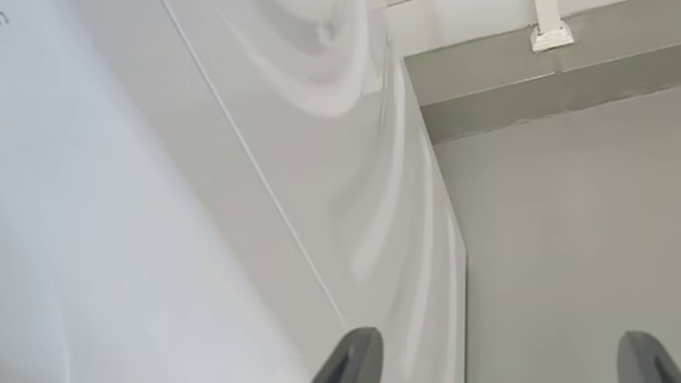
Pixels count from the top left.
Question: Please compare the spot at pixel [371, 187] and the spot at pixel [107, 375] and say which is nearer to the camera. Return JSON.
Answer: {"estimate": "spot at pixel [107, 375]"}

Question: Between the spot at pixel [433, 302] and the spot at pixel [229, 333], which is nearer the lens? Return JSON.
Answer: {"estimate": "spot at pixel [229, 333]"}

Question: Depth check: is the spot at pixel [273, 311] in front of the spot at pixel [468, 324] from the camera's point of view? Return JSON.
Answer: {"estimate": true}

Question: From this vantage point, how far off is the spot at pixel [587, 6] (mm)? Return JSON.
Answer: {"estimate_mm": 1012}

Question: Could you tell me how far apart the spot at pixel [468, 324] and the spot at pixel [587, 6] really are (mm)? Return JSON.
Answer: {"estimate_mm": 674}

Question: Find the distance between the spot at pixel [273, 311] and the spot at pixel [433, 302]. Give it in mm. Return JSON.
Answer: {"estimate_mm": 278}

